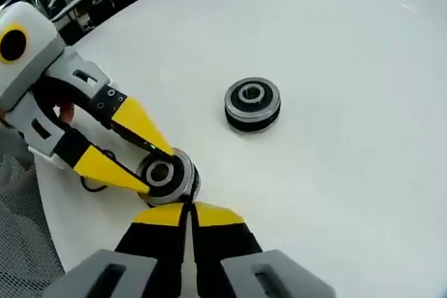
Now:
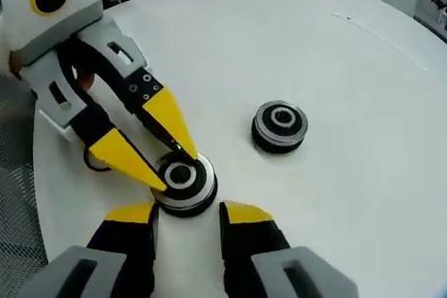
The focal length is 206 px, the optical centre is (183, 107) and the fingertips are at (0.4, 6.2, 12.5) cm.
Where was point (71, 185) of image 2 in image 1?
[75, 211]
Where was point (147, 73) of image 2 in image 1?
[111, 88]
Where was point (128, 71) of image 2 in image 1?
[94, 91]
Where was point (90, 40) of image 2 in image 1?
[57, 74]
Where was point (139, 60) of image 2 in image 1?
[102, 79]
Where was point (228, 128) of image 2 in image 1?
[203, 117]
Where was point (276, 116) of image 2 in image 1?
[244, 95]
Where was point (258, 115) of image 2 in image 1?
[227, 98]
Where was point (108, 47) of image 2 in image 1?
[74, 75]
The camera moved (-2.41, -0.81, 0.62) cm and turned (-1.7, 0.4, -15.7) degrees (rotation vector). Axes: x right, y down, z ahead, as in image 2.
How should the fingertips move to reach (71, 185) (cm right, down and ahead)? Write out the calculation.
Match in image 1: (75, 211)
Lens distortion: too large to triangulate
Estimated depth: about 14.3 cm
Right of the camera: about -9.2 cm
Down from the camera: about 6.5 cm
From the fingertips = (right, down, depth) - fingertips = (-9.2, 6.5, 14.3) - (0.4, 6.2, 12.5) = (-9.6, 0.3, 1.8) cm
Would the fingertips close on that exact spot? no
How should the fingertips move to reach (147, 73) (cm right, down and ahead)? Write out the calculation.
Match in image 1: (111, 88)
Lens distortion: too large to triangulate
Estimated depth: about 13.2 cm
Right of the camera = (x - centre x) * depth / focal length = (147 - 183) * 13.2 / 206 = -2.3 cm
Down from the camera = (y - centre y) * depth / focal length = (73 - 107) * 13.2 / 206 = -2.2 cm
From the fingertips = (right, down, depth) - fingertips = (-2.3, -2.2, 13.2) - (0.4, 6.2, 12.5) = (-2.7, -8.4, 0.7) cm
Would the fingertips close on that exact spot? no
